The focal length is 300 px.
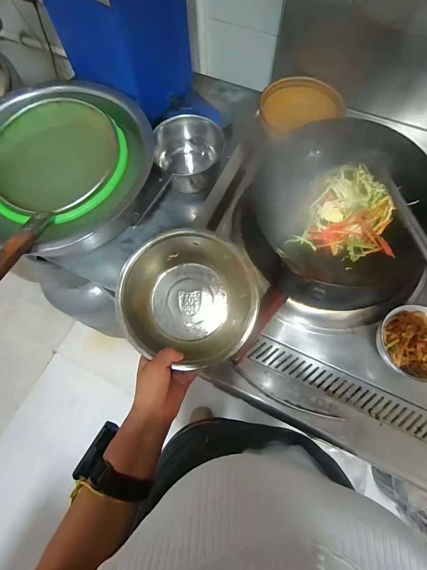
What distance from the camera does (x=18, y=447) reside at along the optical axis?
1243 mm

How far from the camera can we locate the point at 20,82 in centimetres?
84.4

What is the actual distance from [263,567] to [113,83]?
30.02 inches

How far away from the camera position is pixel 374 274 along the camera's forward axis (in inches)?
24.21

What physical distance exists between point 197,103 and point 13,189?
1.571 ft

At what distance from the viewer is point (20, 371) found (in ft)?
5.175

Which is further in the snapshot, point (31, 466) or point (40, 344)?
point (40, 344)

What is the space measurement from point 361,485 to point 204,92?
1.472 metres

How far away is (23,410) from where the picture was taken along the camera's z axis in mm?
1269

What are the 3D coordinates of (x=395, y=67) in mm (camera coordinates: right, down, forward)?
(533, -635, 865)

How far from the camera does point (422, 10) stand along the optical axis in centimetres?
76.7

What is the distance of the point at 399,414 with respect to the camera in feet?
1.785

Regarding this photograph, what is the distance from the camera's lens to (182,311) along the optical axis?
49.0cm

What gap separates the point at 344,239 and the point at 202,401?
890 mm

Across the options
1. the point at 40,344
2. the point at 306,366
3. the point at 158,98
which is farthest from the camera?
the point at 40,344

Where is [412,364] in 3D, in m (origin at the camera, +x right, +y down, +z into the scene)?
(0.356, 0.143, 0.530)

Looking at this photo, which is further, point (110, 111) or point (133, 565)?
point (110, 111)

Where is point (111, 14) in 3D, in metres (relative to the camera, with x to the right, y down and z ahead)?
(-0.176, -0.466, 0.510)

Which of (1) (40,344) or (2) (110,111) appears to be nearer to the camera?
(2) (110,111)

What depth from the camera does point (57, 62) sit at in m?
1.058

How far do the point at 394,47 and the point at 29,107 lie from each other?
3.209 feet

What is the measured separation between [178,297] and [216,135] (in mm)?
393

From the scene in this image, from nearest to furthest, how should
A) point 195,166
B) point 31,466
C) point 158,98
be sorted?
point 158,98 → point 195,166 → point 31,466
